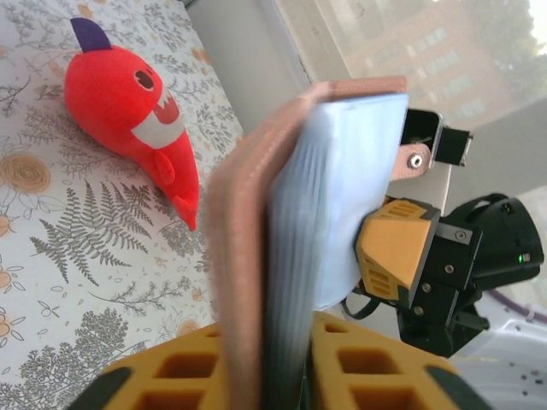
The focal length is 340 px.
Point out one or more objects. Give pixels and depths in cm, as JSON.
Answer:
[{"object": "card holder", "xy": [249, 222], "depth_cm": 5.7}, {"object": "red plush toy", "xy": [138, 103], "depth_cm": 32.8}]

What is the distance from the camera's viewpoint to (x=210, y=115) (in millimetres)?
627

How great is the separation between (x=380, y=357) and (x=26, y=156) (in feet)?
1.15

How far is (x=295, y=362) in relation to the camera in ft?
0.22

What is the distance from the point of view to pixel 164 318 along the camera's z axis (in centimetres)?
36.7

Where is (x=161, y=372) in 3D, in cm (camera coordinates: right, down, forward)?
(-2.1, 3.2, 6.4)

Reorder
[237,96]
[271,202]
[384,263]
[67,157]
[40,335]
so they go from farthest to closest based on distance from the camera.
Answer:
1. [237,96]
2. [67,157]
3. [40,335]
4. [384,263]
5. [271,202]

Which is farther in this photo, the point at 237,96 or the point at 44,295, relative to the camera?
the point at 237,96

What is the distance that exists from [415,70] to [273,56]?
0.31 meters

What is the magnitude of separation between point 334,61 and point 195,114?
34.0 centimetres

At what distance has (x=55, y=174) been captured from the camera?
32.3 cm

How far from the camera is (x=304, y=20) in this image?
2.377 feet

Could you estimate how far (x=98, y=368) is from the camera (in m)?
0.29

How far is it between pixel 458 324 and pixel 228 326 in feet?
1.02

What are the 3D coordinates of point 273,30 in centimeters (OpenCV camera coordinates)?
(0.7, -39.5, 75.5)

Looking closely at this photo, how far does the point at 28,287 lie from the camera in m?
0.27

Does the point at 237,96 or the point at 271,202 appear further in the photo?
the point at 237,96

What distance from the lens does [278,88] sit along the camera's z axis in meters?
0.79
